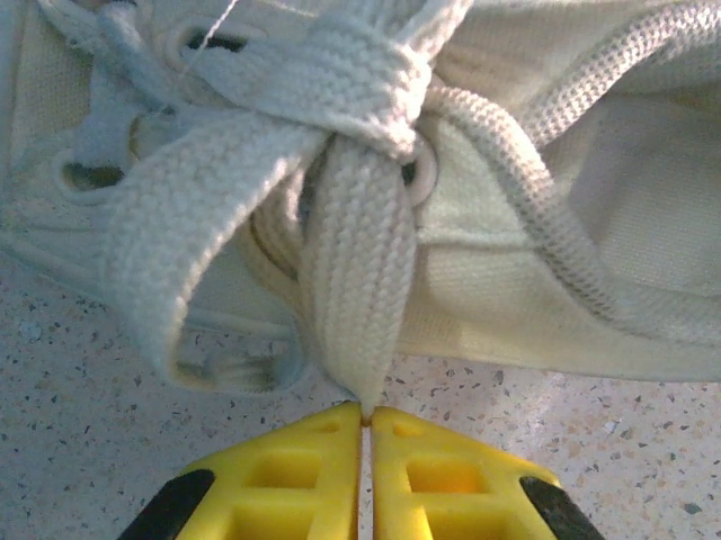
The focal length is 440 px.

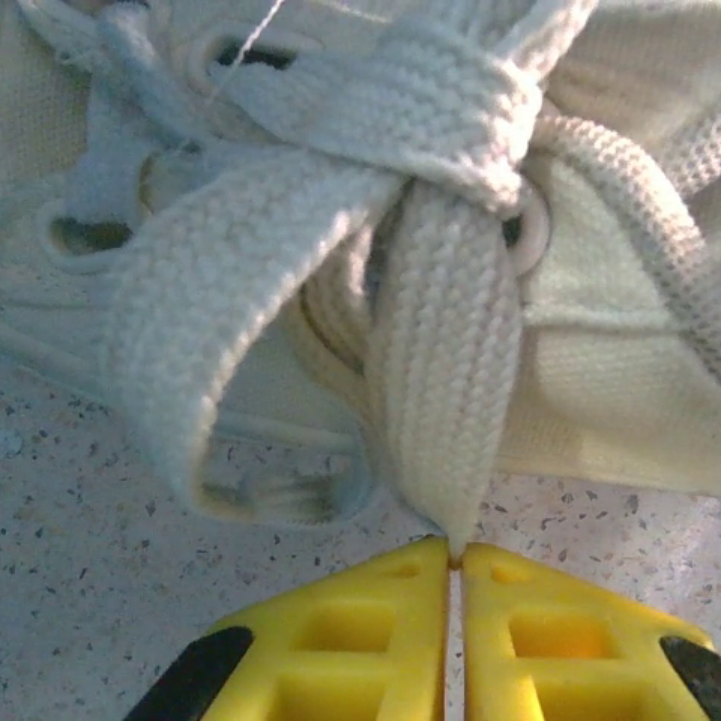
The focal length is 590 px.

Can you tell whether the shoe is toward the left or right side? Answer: Right
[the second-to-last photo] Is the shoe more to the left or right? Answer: Right
